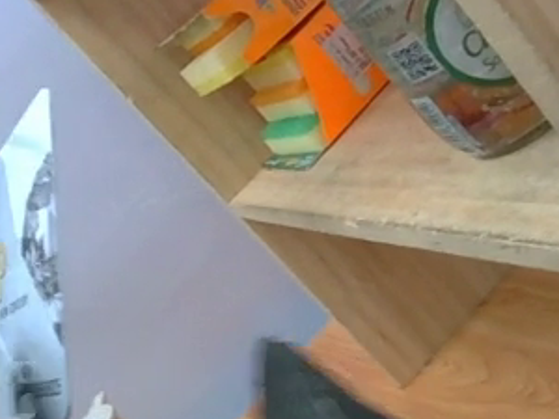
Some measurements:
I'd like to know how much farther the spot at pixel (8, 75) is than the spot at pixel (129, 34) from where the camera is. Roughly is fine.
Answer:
18 cm
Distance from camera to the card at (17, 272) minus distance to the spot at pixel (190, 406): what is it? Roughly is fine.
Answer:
-69 cm
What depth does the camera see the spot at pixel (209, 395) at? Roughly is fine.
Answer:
84 cm
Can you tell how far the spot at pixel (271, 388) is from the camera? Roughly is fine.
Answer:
13 cm
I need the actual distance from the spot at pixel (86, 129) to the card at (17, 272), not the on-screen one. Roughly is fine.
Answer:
65 cm
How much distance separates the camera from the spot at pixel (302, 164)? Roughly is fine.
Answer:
54 cm
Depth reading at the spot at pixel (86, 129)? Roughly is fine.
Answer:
77 cm
